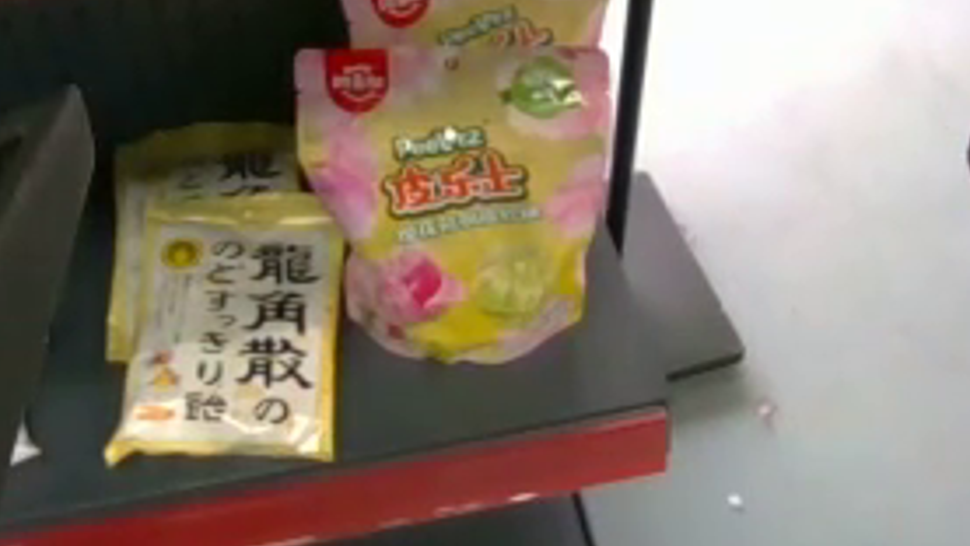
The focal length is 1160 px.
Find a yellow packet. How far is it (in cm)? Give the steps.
Position in the image: (225, 383)
Endpoints: (140, 325), (333, 335)
Apparent span = √((333 − 140)² + (335 − 325)²) = 193 px
Physical span ≈ 12.0 cm
Distance = focal length × physical span ÷ apparent span = 1160 × 12.0 ÷ 193 = 72.1 cm
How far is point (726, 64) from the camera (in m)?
1.695
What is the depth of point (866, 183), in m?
1.548
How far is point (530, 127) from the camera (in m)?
0.636
